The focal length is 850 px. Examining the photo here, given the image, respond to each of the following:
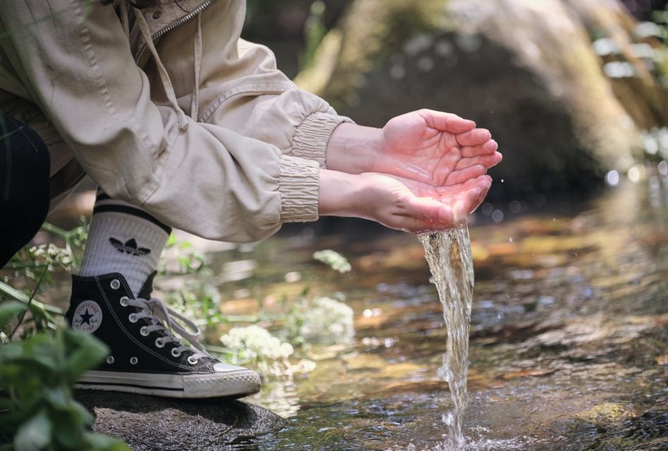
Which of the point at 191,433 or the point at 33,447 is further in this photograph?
the point at 191,433

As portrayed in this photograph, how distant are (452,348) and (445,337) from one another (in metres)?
0.60

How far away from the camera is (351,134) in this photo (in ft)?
6.88

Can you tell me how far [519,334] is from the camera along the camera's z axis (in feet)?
8.52

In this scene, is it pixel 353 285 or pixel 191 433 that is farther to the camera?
pixel 353 285

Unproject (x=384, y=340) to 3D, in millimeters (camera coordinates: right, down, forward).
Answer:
(161, 365, 2686)

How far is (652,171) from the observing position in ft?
20.0

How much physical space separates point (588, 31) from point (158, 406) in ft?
18.9

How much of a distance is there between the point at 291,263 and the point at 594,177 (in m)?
2.72

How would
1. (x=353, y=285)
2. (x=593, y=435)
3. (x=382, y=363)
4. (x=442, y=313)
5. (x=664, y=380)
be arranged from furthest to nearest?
(x=353, y=285) > (x=442, y=313) > (x=382, y=363) > (x=664, y=380) > (x=593, y=435)

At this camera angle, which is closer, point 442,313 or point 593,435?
point 593,435

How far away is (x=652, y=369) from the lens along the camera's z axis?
2.08 metres

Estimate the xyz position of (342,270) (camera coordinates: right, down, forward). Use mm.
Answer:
(27, 143, 2668)

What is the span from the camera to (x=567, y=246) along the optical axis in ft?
12.7

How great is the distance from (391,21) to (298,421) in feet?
14.9

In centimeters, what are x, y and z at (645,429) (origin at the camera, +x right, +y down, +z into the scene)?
(62, 41, 169)

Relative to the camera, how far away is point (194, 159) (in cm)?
174

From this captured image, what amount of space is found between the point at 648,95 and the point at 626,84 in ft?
0.69

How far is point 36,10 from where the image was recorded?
1607 millimetres

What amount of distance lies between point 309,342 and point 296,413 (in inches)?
31.6

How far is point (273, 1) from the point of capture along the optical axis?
12.0m

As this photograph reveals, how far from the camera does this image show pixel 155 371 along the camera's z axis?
6.21ft

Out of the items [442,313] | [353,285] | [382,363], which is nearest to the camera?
[382,363]
